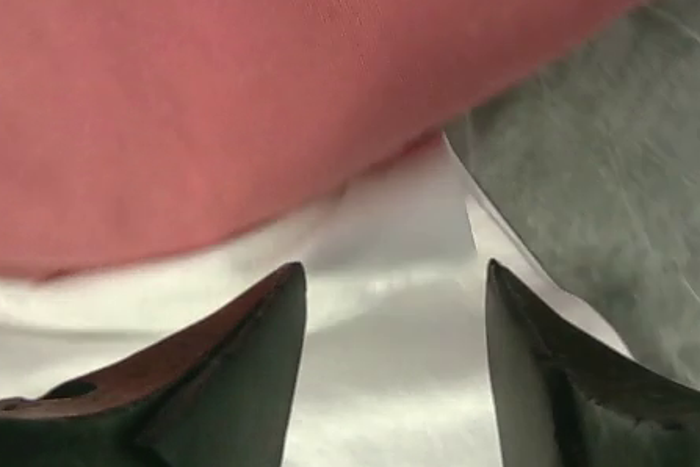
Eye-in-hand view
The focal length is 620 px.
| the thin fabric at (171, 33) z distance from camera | 5.9 in. |
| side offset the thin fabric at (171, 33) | 2.1 in to the left. |
